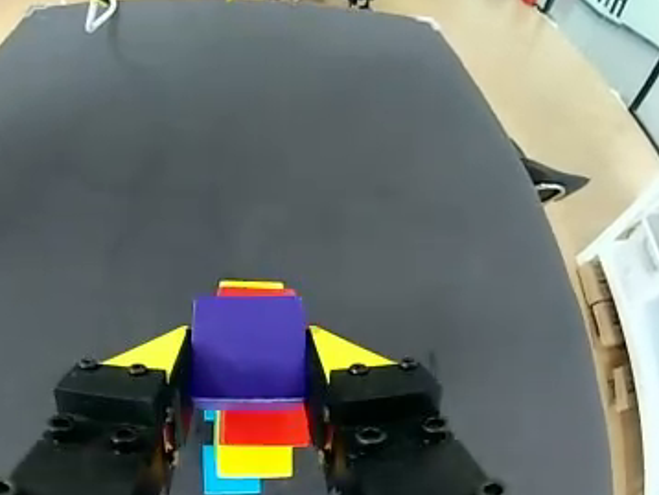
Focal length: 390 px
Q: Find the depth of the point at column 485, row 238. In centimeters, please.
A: Approx. 33.5 cm
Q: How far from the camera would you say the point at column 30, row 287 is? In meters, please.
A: Approx. 0.223 m
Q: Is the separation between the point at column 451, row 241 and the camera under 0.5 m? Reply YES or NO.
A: YES
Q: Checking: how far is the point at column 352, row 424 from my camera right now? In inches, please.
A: Approx. 3.1 in
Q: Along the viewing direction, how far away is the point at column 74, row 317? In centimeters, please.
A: Approx. 22.4 cm
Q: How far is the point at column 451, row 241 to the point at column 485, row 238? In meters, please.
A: Approx. 0.038 m
